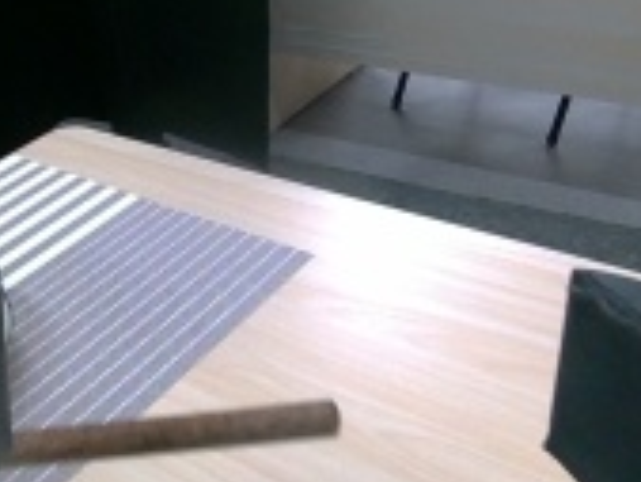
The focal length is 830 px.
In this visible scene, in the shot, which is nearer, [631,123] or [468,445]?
[468,445]

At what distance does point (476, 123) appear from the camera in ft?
6.87

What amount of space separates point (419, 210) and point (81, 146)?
1.20 meters

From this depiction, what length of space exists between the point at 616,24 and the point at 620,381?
154.5 centimetres

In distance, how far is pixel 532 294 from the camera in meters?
0.48

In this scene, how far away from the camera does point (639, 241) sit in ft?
5.44

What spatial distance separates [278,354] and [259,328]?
0.03 m

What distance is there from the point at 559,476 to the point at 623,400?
0.30 metres

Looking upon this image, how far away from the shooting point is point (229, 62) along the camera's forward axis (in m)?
1.58

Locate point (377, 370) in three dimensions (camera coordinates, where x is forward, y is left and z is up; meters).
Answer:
(0.430, -0.028, -0.067)

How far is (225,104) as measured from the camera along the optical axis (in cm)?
164.0

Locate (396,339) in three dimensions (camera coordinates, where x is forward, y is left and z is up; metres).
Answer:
(0.450, -0.039, -0.053)

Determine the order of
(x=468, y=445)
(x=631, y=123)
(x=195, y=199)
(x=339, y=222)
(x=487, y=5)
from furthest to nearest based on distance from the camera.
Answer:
(x=631, y=123) → (x=487, y=5) → (x=195, y=199) → (x=339, y=222) → (x=468, y=445)

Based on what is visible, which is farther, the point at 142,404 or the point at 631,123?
the point at 631,123

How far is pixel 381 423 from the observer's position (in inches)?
15.73

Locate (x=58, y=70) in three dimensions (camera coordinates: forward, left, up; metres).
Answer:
(1.773, 0.579, 0.378)

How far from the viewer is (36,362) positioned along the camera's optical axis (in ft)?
1.47

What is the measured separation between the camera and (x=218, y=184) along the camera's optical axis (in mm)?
602

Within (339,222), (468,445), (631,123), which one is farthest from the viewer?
(631,123)

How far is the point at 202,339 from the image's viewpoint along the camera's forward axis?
45.7cm

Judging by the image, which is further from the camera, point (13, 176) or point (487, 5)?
point (487, 5)

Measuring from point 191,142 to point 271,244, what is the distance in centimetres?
126.9

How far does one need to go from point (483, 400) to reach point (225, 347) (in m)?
0.14
